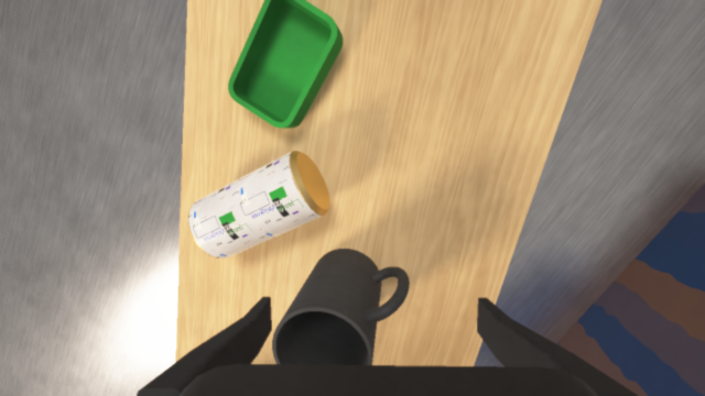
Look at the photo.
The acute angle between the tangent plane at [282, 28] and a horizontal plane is 1 deg.
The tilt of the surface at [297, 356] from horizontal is 90 deg.
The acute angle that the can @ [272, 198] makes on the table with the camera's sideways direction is 26 deg.
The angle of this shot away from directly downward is 16 deg.
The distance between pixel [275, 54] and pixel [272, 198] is 6 inches.
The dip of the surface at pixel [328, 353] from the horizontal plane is 90 deg.
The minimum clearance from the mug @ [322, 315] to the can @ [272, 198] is 2 inches.
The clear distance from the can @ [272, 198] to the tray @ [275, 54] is 1 inch.
